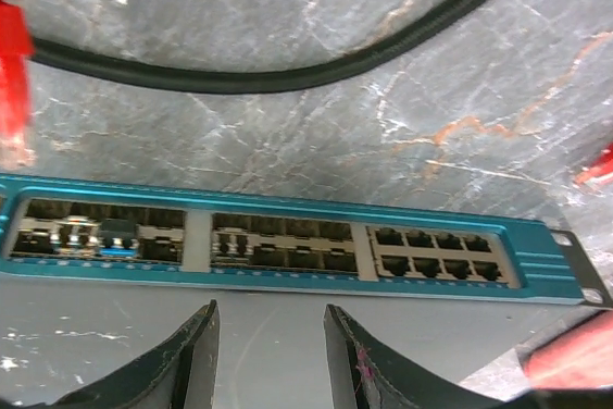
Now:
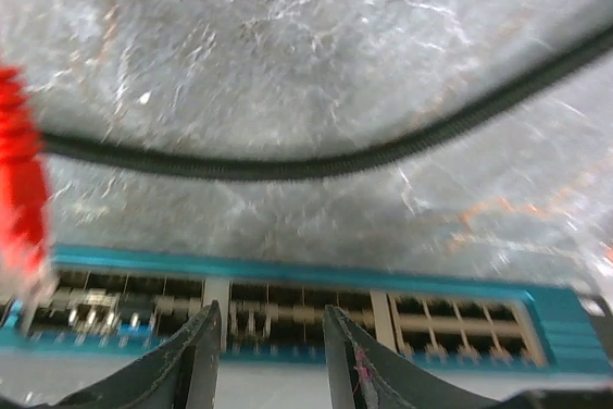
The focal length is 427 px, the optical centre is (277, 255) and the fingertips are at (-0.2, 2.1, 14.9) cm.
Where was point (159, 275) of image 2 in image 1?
[140, 207]
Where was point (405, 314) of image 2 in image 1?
[385, 245]
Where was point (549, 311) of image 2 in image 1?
[522, 243]
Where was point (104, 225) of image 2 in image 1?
[85, 152]
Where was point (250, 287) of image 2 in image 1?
[232, 216]
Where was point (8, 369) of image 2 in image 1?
out of view
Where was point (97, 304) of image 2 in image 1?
[78, 226]
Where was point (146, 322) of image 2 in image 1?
[129, 244]
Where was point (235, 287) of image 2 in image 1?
[217, 217]
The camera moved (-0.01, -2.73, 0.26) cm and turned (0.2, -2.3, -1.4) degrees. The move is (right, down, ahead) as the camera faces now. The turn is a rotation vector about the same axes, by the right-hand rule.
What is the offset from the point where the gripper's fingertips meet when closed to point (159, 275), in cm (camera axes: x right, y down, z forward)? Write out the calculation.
Match in image 1: (140, 207)
Lens distortion: small
Corrected for the turn = (140, 207) rotated by (-0.2, 2.3, 1.4) degrees = (160, 206)
Shift in y = 206 − 275 = -69 px
Pixels from centre = 206 − 255 = -49 px
Depth = (focal length × move down − pixels from centre × move ahead) ÷ shift = (427 × (-2.73) − (-49) × 0.26) ÷ (-69) = (-1165.71 − (-12.74)) ÷ (-69) = -1152.97 ÷ (-69) = 16.7 cm
Right of the camera = (x − centre x) × depth ÷ focal length = (159 − 277) × 16.7 ÷ 427 = -4.6 cm
Down from the camera = (y − centre y) × depth ÷ focal length = (275 − 255) × 16.7 ÷ 427 = 0.8 cm
From the fingertips = (right, down, depth) − fingertips = (-4.6, 0.8, 16.7) − (-0.2, 2.1, 14.9) = (-4.4, -1.3, 1.8) cm
If I closed now, would that point be between the fingertips? no
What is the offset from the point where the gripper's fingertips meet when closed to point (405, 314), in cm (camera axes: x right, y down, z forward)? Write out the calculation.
Match in image 1: (385, 245)
Lens distortion: small
Corrected for the turn = (385, 245) rotated by (-0.2, 2.3, 1.4) degrees = (404, 249)
Shift in y = 249 − 314 = -65 px
Pixels from centre = 249 − 255 = -6 px
Depth = (focal length × move down − pixels from centre × move ahead) ÷ shift = (427 × (-2.73) − (-6) × 0.26) ÷ (-65) = (-1165.71 − (-1.56)) ÷ (-65) = -1164.15 ÷ (-65) = 17.9 cm
Right of the camera = (x − centre x) × depth ÷ focal length = (405 − 277) × 17.9 ÷ 427 = 5.4 cm
Down from the camera = (y − centre y) × depth ÷ focal length = (314 − 255) × 17.9 ÷ 427 = 2.5 cm
From the fingertips = (right, down, depth) − fingertips = (5.4, 2.5, 17.9) − (-0.2, 2.1, 14.9) = (5.6, 0.4, 3.0) cm
If I closed now, would that point be between the fingertips? no
